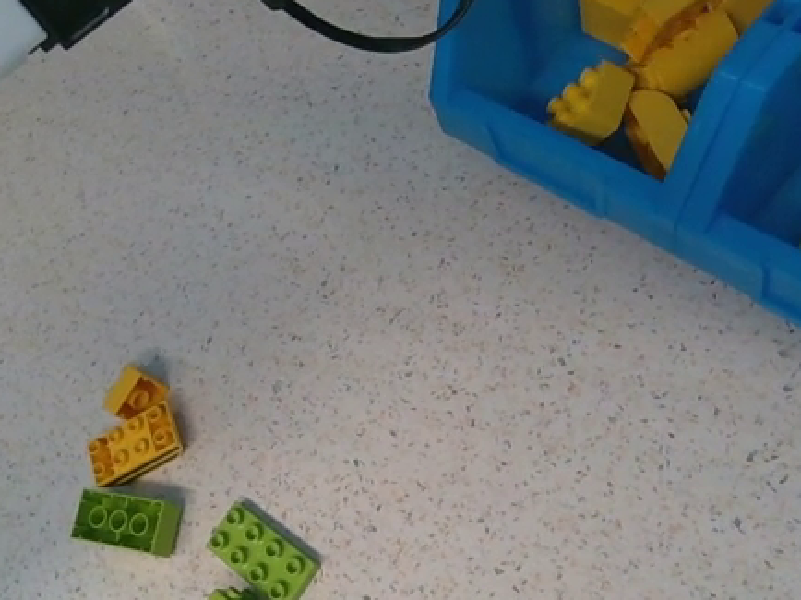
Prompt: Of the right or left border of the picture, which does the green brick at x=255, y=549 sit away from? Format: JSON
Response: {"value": "right"}

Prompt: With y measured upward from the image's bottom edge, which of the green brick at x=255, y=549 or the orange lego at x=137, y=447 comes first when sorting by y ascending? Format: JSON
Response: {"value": "the green brick"}

